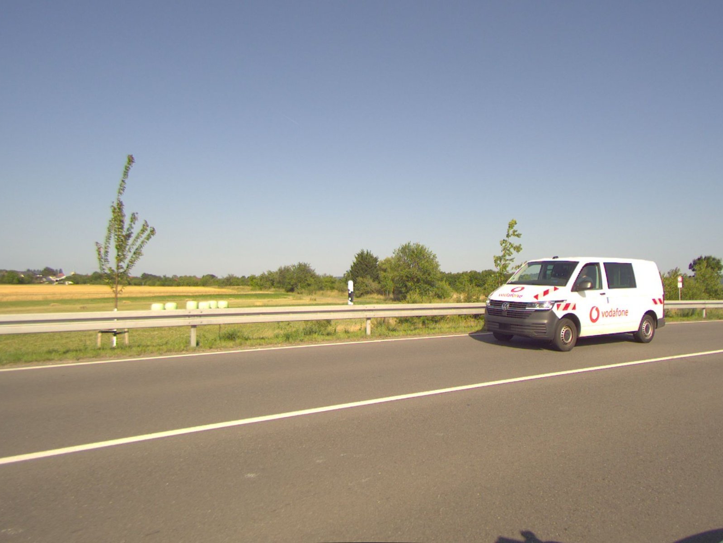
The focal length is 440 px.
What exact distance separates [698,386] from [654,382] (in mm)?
508

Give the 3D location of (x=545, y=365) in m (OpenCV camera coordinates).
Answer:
(3.04, 1.49, 7.23)

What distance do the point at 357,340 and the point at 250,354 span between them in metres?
2.45

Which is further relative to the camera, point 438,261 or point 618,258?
point 438,261

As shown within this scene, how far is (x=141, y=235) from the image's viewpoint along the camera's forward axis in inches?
497

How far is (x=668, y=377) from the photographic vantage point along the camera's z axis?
21.5 feet

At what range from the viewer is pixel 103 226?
12.1m

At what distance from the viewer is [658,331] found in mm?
10761

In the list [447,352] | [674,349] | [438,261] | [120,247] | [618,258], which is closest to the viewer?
[447,352]

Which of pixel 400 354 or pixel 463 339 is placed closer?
pixel 400 354

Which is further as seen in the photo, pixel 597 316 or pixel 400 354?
pixel 597 316

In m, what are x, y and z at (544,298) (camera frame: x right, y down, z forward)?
(4.02, 0.58, 9.66)

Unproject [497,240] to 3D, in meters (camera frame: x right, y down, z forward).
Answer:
(6.08, -1.31, 19.66)

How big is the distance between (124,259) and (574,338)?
456 inches

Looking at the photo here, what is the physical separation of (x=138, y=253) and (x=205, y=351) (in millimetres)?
5147

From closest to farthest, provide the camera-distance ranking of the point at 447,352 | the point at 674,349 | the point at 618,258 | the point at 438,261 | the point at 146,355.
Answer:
the point at 146,355 < the point at 447,352 < the point at 674,349 < the point at 618,258 < the point at 438,261

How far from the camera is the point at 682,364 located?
761 cm

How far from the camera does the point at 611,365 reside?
24.3 feet

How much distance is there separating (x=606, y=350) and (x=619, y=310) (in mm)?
1810

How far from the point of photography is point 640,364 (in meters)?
7.55

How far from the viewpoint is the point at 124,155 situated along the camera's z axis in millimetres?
12021

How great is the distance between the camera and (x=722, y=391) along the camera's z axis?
579 cm

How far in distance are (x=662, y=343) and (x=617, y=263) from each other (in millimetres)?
1956
